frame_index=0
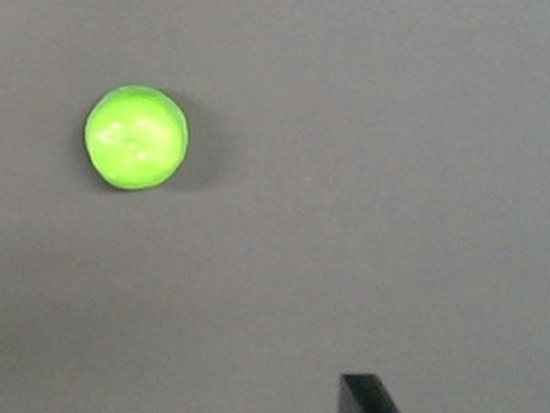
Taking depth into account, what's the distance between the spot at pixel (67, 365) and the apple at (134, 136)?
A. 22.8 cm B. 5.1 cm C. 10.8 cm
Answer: A
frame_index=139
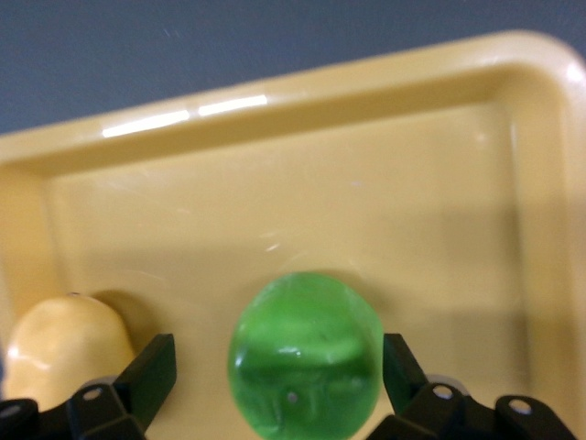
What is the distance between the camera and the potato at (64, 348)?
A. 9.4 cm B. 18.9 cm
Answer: B
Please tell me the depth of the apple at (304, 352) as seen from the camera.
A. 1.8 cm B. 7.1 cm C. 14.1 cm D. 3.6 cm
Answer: C
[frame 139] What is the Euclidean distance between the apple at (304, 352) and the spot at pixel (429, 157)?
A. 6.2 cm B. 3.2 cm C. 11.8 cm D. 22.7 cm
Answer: C
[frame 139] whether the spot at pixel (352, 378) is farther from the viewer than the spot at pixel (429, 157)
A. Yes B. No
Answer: B
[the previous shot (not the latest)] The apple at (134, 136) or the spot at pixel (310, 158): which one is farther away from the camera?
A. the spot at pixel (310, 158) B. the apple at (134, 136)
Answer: A
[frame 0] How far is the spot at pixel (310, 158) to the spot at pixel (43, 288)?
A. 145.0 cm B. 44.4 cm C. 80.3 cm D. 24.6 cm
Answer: D
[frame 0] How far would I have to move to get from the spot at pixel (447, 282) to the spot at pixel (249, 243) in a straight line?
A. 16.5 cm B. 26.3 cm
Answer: A
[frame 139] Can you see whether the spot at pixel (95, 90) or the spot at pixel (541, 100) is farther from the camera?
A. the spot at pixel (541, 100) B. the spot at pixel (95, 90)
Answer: B
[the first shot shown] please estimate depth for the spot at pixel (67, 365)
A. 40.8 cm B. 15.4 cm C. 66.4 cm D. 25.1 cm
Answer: C
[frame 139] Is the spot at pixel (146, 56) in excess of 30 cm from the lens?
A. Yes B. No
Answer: B
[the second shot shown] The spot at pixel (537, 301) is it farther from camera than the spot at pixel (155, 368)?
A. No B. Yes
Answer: B
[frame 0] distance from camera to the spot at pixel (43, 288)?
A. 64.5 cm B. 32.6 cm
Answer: A
